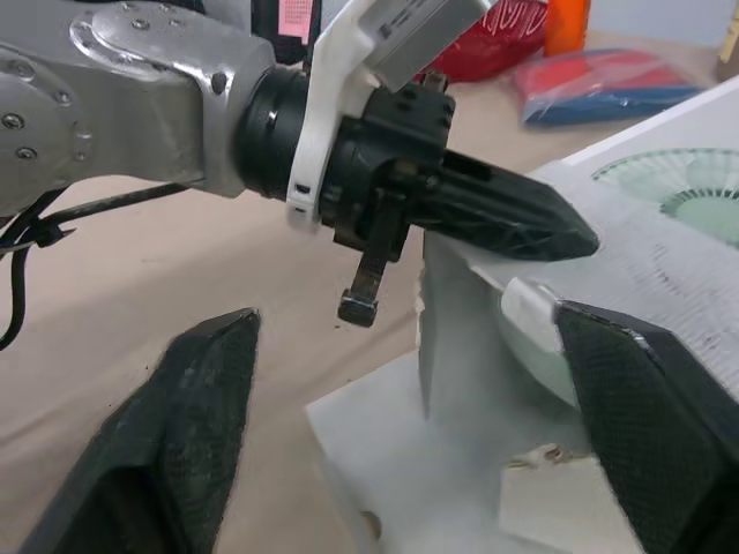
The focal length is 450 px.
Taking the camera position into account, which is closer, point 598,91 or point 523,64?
point 598,91

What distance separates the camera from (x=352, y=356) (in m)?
0.28

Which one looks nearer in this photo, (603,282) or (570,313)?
(570,313)

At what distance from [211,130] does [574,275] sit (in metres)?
0.14

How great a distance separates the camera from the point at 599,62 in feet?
1.61

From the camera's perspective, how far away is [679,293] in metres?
0.16

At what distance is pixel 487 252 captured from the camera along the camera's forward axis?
0.596ft

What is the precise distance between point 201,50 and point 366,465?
19.4 centimetres

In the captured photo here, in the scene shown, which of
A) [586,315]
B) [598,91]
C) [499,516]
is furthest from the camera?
[598,91]

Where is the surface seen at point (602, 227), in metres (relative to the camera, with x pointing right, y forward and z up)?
(0.096, 0.186, 0.020)

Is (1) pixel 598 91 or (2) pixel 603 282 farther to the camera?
(1) pixel 598 91

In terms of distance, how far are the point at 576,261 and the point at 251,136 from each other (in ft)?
0.43

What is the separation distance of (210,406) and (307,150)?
0.325 ft

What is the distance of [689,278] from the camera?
162 millimetres

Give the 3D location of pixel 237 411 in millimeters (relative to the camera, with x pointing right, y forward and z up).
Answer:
(-25, 85, -25)

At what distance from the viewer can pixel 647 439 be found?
70 millimetres

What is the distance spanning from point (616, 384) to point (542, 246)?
0.361 ft

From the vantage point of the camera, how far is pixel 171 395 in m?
0.06

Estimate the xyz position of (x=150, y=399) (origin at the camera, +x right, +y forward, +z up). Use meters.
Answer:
(-0.030, 0.063, -0.017)

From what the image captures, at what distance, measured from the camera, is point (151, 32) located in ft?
0.48

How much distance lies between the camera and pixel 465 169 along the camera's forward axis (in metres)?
0.18

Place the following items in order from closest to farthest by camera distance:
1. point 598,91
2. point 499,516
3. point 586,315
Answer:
point 586,315 → point 499,516 → point 598,91

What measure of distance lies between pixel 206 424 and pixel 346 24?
0.11m
